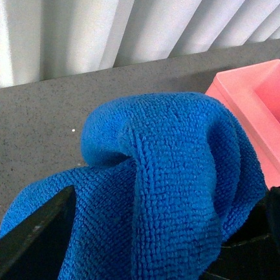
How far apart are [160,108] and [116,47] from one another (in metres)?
0.45

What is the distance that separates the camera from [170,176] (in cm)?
8.7

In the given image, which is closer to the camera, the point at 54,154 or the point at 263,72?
the point at 54,154

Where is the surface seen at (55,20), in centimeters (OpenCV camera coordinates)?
(-14.0, -19.7, 42.8)

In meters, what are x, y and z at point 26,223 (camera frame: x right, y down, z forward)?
(-0.034, 0.025, 0.076)

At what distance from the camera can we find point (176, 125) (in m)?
0.10

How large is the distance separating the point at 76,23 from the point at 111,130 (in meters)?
0.38

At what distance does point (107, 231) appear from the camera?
3.64 inches

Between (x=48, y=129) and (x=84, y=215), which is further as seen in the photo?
(x=48, y=129)

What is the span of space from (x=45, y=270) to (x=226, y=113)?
0.09 meters

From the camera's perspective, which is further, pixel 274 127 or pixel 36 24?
pixel 274 127

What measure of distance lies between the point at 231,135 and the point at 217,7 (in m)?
0.56

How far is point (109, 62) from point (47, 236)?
504 millimetres

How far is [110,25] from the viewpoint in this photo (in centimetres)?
42.9

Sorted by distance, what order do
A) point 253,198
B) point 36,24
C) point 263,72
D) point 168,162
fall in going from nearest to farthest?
1. point 168,162
2. point 253,198
3. point 36,24
4. point 263,72

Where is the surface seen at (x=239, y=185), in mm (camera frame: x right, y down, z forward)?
(43, 20, 111)

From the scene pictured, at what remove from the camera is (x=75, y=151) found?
43.3 centimetres

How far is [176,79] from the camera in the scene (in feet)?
2.01

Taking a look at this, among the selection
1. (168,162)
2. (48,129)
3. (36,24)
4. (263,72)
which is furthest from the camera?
(263,72)

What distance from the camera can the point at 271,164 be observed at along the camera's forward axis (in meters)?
0.43

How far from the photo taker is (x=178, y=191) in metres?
0.09

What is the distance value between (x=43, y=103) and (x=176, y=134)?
0.42 m

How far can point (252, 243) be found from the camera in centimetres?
11.9
